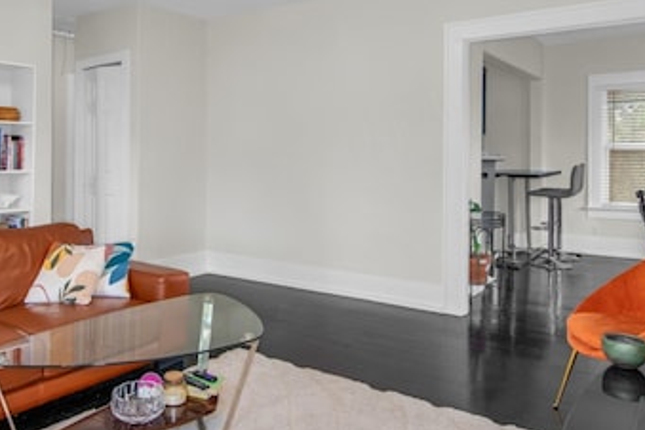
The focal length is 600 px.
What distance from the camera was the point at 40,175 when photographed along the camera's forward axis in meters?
4.09

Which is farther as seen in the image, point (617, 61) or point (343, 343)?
point (617, 61)

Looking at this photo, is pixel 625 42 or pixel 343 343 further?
pixel 625 42

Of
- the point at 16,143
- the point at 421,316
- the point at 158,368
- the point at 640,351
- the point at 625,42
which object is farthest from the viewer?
the point at 625,42

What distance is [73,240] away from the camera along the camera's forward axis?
3.35 metres

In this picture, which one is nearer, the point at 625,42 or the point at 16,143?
the point at 16,143

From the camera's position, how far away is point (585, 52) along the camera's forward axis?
792 cm

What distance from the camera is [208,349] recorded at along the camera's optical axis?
91.7 inches

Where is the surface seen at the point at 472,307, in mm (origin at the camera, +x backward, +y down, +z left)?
(-5108, 690, -1119)

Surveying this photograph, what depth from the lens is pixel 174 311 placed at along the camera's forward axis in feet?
9.25

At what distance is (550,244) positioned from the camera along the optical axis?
22.6 ft

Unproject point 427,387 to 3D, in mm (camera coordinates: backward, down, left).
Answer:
(-3348, 860, -500)

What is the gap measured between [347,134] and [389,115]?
42 centimetres

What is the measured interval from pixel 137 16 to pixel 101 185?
1.69 metres

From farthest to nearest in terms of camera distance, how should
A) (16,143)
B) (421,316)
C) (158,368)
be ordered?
(421,316)
(16,143)
(158,368)

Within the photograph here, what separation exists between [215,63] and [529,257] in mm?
4025

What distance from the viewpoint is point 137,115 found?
5.21 meters

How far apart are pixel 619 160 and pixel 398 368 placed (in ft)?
18.3

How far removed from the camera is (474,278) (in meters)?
5.46

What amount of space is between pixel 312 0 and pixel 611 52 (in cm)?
424

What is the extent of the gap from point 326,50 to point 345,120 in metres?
0.65

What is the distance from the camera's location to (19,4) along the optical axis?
4007 millimetres

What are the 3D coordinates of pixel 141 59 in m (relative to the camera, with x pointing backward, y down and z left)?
(-5.22, -1.42, 1.65)
